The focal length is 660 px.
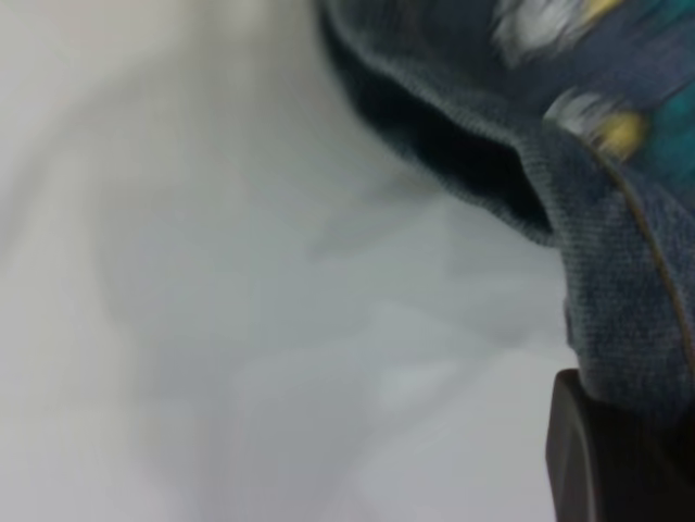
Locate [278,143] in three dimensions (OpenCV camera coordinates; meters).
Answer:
(-0.021, -0.034, 0.182)

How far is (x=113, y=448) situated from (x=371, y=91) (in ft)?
0.469

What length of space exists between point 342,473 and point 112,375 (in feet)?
0.271

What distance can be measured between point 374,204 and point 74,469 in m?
0.136

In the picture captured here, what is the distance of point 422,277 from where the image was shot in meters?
0.198

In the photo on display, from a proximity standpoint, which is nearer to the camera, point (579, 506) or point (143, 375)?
point (579, 506)

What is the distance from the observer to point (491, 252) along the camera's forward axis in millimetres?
195

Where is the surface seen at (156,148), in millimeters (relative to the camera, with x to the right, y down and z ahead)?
(-53, -32, 180)

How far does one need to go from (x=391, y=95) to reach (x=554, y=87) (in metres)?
0.044

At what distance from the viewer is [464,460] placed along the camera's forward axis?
0.742ft

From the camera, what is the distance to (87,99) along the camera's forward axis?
0.582 feet

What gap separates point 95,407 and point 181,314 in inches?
1.78

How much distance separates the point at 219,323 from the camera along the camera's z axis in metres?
0.203

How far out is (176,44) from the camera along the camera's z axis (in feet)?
0.565

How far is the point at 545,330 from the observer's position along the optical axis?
0.205 metres

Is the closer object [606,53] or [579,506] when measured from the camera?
[579,506]

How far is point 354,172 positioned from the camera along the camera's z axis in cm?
18.5

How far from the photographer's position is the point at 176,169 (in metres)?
0.181

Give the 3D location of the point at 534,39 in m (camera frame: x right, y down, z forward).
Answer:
(0.047, -0.059, 0.174)
